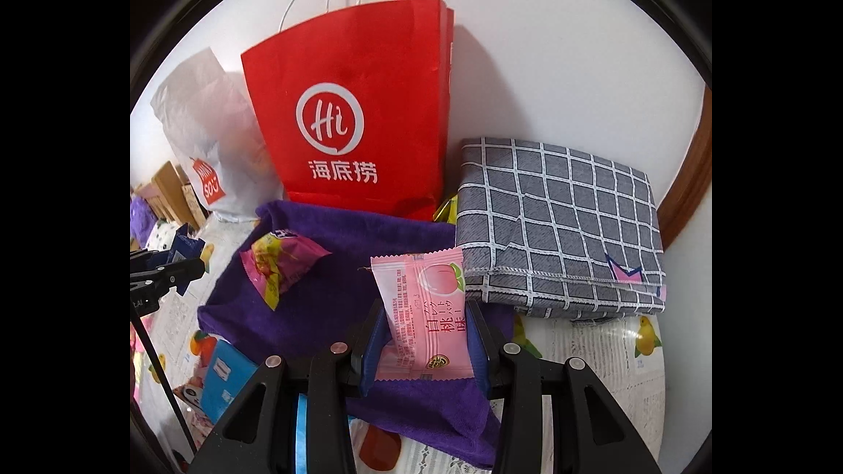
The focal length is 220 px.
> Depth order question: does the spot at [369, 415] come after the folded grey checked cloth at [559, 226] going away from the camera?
No
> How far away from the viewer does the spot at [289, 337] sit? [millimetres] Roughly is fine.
196 mm
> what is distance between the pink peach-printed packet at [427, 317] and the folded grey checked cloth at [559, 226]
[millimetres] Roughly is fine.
203 mm
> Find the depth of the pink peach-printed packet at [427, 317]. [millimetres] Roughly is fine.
110 mm
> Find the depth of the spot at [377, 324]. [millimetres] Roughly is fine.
94 mm
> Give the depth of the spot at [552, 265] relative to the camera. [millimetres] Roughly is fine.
200 mm
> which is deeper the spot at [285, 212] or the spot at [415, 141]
The spot at [285, 212]
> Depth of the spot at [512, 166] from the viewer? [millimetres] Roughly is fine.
265 mm
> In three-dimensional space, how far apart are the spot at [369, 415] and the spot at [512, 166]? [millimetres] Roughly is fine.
312 mm
